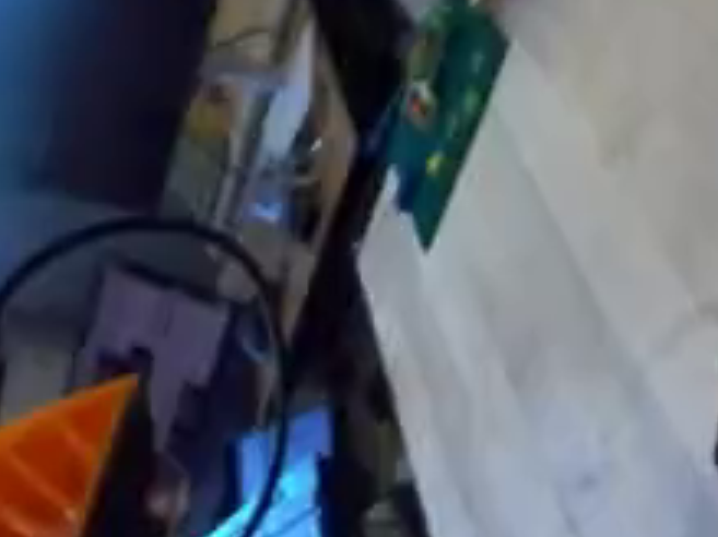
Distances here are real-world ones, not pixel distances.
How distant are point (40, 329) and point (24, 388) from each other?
18.8cm

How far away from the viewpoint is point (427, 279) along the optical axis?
2.806 ft

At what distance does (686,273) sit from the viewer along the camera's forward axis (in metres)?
0.53

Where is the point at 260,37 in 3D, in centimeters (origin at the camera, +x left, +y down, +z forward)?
(18.1, -42.8, 227.6)

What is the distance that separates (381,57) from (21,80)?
0.55 m

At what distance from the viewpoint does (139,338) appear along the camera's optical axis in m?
2.01

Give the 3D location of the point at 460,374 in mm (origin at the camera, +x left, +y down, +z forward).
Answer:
(-65, 68, 759)

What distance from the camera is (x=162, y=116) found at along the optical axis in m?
1.94

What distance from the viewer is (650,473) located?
1.706ft

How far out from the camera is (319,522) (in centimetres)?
89.8

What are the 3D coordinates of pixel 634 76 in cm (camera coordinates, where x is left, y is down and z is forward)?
(-14.0, -9.7, 60.9)

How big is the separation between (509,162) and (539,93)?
49 mm

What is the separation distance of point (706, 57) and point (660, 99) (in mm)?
39

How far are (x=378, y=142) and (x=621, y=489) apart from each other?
0.98 meters

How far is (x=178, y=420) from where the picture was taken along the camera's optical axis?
80.03 inches

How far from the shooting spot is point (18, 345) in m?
3.38

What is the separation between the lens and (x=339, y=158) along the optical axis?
62.45 inches

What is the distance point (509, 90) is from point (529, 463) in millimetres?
256
